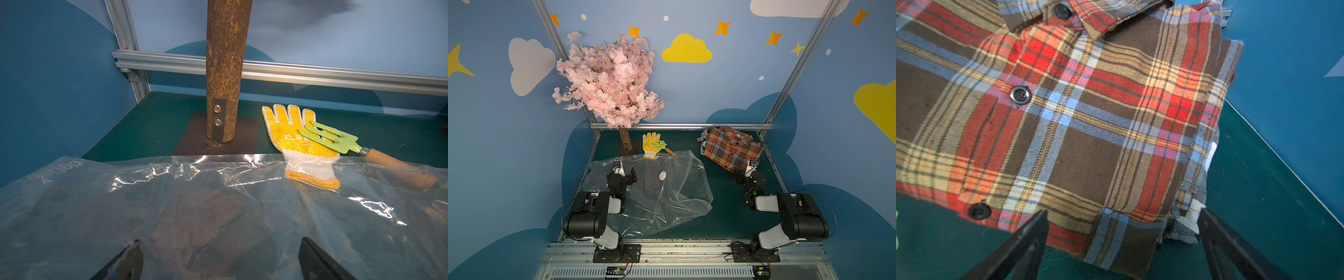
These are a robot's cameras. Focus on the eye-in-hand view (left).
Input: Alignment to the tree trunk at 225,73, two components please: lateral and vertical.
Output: 0.2 in right; 2.8 in up
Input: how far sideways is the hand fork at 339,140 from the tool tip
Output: 8.1 in right
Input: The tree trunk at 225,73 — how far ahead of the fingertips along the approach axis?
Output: 6.3 in
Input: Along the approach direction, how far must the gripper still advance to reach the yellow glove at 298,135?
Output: 7.8 in
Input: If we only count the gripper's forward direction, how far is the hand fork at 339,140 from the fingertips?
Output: 7.3 in
